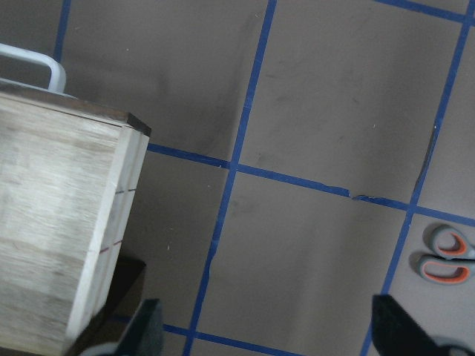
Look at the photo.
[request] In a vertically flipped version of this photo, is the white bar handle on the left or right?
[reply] left
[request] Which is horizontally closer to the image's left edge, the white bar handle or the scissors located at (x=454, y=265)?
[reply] the white bar handle
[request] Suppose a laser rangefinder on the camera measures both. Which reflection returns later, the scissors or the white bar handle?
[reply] the scissors
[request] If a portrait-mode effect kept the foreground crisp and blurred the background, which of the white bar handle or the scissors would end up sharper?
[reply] the white bar handle
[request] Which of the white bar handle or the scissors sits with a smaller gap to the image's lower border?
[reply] the scissors
